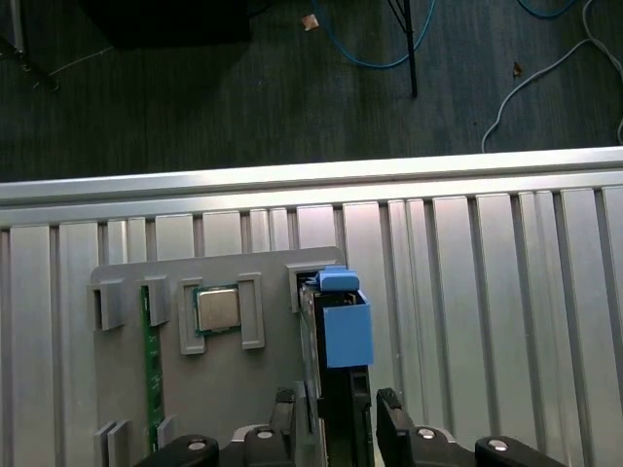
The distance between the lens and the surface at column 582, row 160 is 34.5 cm.
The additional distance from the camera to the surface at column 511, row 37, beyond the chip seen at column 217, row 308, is 93.5 cm.
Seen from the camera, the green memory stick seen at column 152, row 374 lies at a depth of 28.6 cm.
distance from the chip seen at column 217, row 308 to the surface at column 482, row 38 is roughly 131.8 cm
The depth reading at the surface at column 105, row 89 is 112.0 cm.
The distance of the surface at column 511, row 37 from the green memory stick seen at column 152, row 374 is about 143.5 cm.
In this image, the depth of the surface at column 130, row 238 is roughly 31.6 cm.
